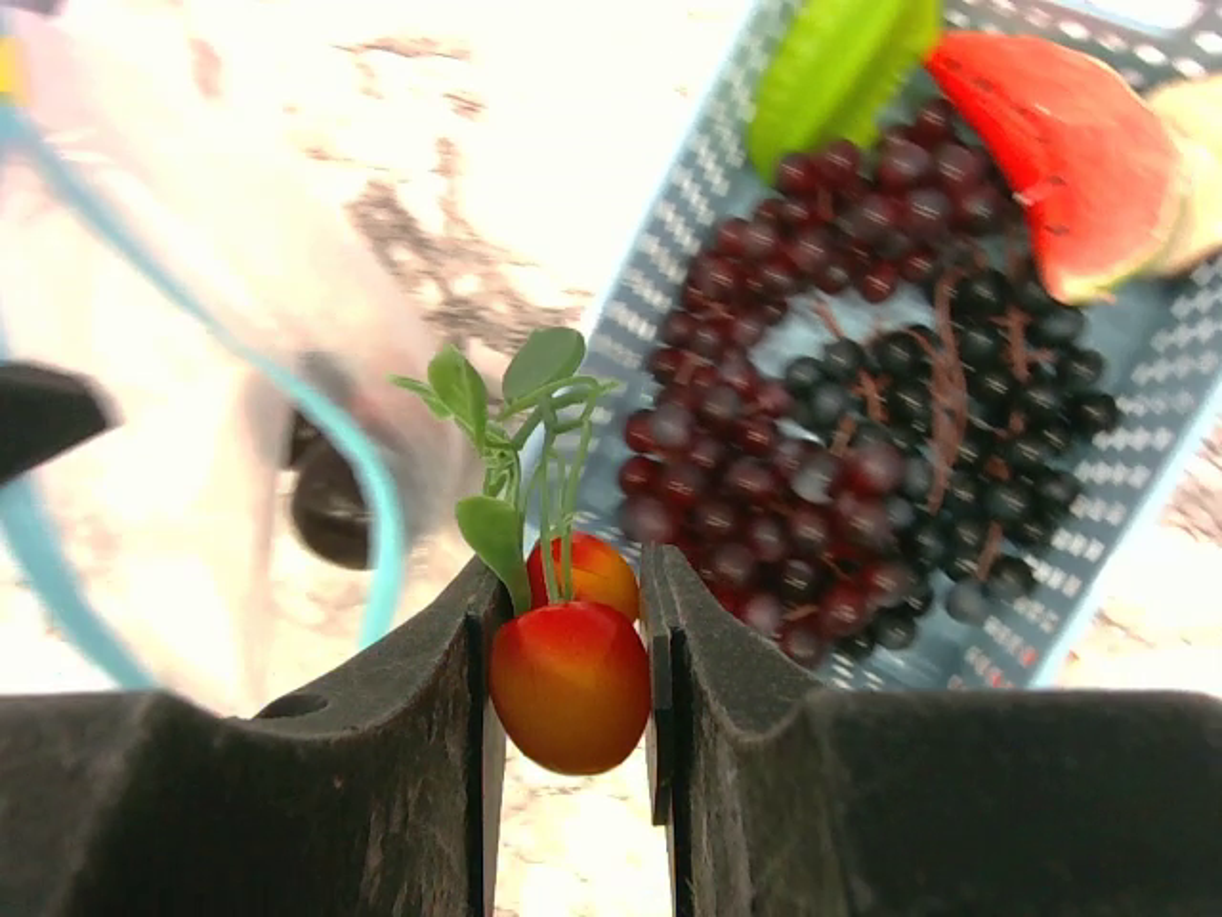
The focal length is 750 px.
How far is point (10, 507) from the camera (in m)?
0.207
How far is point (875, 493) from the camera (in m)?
0.280
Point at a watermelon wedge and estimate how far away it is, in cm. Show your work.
Pixel: (1089, 161)
Edges: (1007, 175), (1141, 102)
Apparent size = √((1141 - 1007)² + (175 - 102)²) = 153 px
Physical size ≈ 5.9 cm
Depth = focal length × physical size / apparent size = 750 × 5.9 / 153 = 28.9 cm
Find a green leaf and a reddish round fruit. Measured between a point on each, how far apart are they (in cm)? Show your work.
Green leaf: pixel (455, 381), depth ≈ 15.2 cm
Reddish round fruit: pixel (569, 663), depth ≈ 10.9 cm
Difference across the image ≈ 5.2 cm
Depth difference = 15.2 - 10.9 = 4.3 cm
Straight-line distance = √(difference across the image² + depth difference²) = √(5.2² + 4.3²) = 6.7 cm
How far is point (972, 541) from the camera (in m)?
0.294
